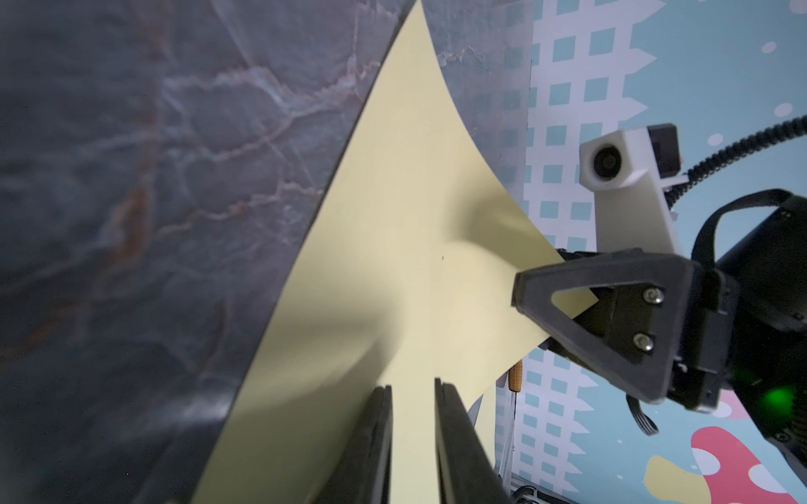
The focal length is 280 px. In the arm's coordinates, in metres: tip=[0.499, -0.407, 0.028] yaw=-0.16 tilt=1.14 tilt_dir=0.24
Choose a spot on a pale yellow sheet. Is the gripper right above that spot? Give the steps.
Pale yellow sheet: at (393, 310)
Spot straight below the gripper: (385, 396)
Error right in the picture ≈ 0.003 m
Error up in the picture ≈ 0.029 m
Picture right, in the arm's axes = (cos(yaw), sin(yaw)) = (cos(-0.16), sin(-0.16)) = (0.987, -0.159)
Picture up, in the arm's axes = (-sin(yaw), cos(yaw)) = (0.159, 0.987)
Move = error right × picture right + error up × picture up = 0.003 × (0.987, -0.159) + 0.029 × (0.159, 0.987) = (0.008, 0.028) m
New position = tip + move = (0.499, -0.407) + (0.008, 0.028) = (0.507, -0.379) m
Length of the move = √(0.008² + 0.028²) = 0.029 m
Lined up (within 0.02 m)? 0.029 ≥ 0.02, so no
